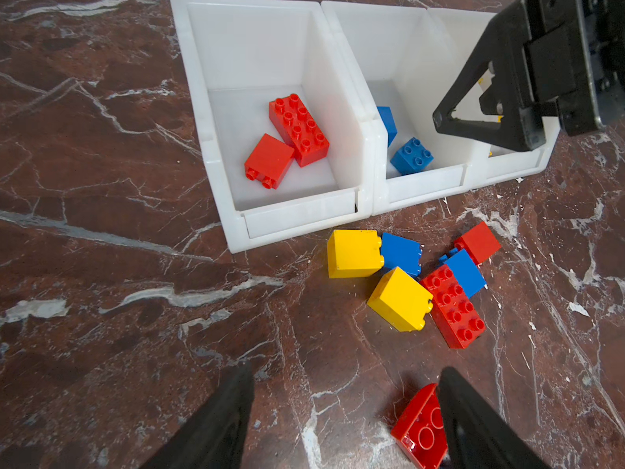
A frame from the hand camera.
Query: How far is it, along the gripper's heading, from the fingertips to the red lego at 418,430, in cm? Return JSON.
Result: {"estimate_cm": 5.1}
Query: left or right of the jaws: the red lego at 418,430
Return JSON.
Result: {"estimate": "right"}
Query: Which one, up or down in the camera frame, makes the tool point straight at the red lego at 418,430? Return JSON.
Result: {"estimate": "down"}
